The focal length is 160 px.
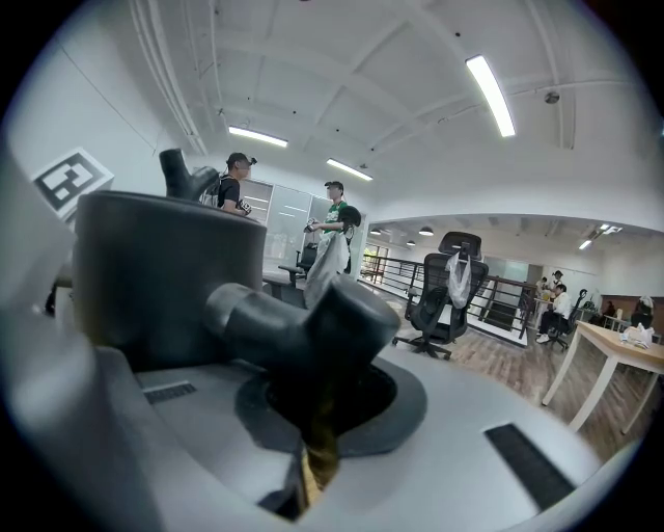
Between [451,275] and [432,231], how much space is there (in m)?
4.627

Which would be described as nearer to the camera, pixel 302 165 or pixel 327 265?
pixel 327 265

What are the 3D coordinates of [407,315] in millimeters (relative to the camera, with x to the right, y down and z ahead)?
(767, 539, 1496)

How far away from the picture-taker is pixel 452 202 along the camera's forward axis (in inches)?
115.31

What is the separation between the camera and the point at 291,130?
3.308 metres

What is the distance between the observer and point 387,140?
3.200 metres

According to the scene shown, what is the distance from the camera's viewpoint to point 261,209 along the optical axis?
4.120m

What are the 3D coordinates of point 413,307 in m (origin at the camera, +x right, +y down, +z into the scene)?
(0.807, 0.439, 1.449)

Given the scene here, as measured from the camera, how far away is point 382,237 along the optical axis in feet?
17.697

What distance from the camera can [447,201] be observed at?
3035 mm

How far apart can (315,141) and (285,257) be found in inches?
134.09

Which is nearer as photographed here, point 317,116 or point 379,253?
point 317,116

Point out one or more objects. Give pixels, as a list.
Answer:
- black handle [311, 323]

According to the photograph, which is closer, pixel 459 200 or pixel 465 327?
pixel 465 327

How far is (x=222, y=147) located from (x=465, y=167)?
6.167 m

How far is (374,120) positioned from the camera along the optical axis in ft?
8.778

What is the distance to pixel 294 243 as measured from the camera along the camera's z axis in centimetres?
455.4

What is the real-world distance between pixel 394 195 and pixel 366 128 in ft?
6.976
